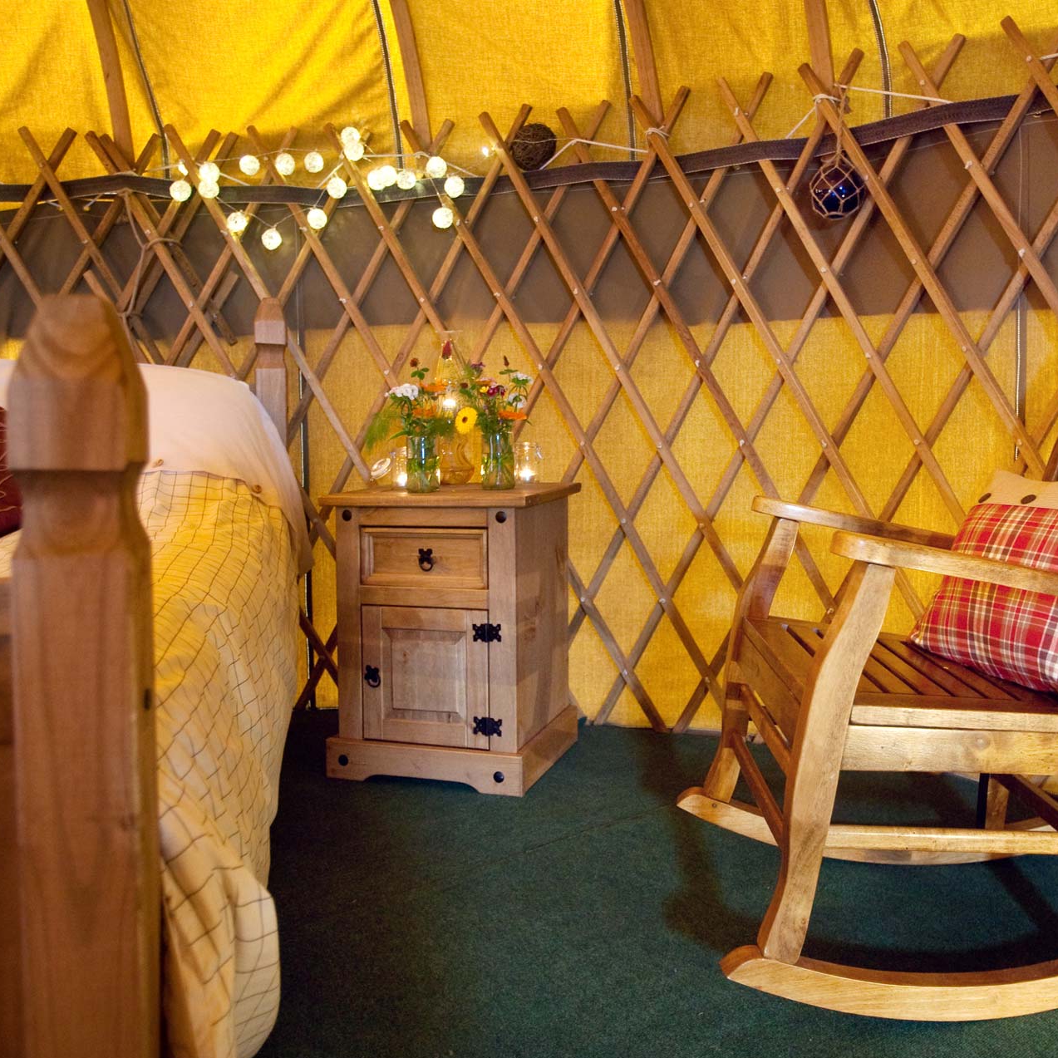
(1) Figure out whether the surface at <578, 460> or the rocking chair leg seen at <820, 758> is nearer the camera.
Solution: The rocking chair leg seen at <820, 758>.
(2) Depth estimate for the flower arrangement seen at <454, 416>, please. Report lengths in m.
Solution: 2.28 meters.
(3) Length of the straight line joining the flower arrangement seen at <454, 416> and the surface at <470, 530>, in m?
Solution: 0.27 meters.
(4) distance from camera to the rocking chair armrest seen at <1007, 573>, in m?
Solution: 1.40 meters.
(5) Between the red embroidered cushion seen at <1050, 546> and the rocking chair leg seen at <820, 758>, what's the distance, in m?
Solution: 0.47 meters.
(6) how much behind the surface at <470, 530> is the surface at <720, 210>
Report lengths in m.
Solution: 0.32 meters.
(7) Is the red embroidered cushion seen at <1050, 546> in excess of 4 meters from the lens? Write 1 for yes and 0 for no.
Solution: 0
